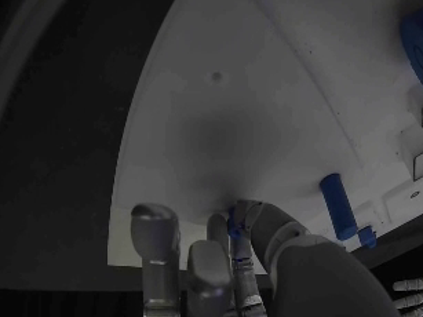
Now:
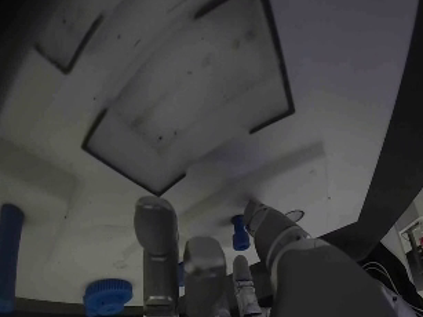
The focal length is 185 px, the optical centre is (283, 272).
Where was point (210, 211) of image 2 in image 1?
[405, 189]
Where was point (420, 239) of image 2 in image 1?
out of view
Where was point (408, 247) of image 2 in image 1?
out of view
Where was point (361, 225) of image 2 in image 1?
out of view
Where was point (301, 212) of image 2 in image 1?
out of view
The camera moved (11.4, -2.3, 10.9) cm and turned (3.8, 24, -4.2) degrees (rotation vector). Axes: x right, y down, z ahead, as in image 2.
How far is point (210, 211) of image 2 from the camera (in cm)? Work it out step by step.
Same point in image 1: (405, 189)
Lens distortion: too large to triangulate
Depth by eye ≈ 12.5 cm
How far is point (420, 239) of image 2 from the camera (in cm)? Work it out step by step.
Same point in image 1: out of view, so can't triangulate
Depth by eye ≈ 138.7 cm
